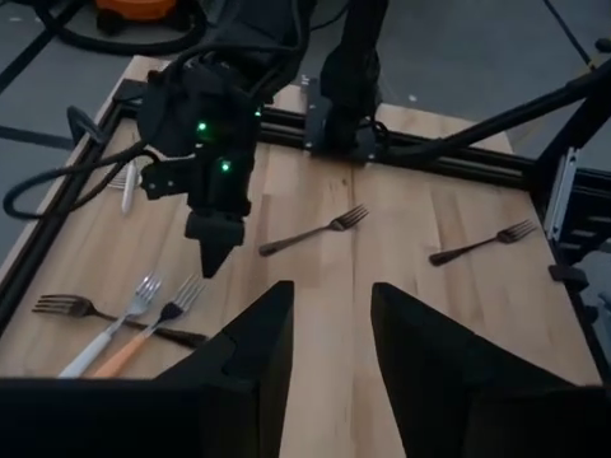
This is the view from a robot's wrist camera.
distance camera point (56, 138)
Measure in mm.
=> 1783 mm
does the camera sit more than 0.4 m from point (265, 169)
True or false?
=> true
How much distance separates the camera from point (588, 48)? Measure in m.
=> 3.353 m
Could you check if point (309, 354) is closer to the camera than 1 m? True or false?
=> true
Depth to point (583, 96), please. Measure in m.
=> 0.600 m
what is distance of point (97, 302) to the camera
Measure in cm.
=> 47.6 cm
